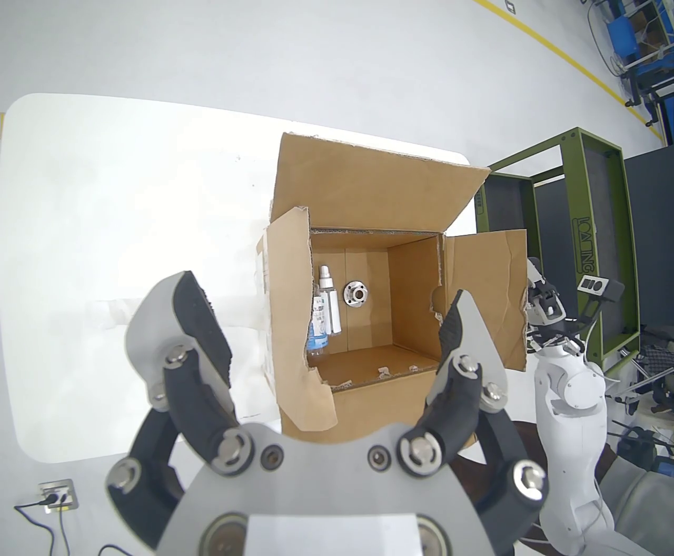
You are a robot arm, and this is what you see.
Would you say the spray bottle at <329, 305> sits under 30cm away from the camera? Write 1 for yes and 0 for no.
0

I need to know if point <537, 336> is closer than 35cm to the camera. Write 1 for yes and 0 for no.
0

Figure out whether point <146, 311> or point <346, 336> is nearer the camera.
point <146, 311>

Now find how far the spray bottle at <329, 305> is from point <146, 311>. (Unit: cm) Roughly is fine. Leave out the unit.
42

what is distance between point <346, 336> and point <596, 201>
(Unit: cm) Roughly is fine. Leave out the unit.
80

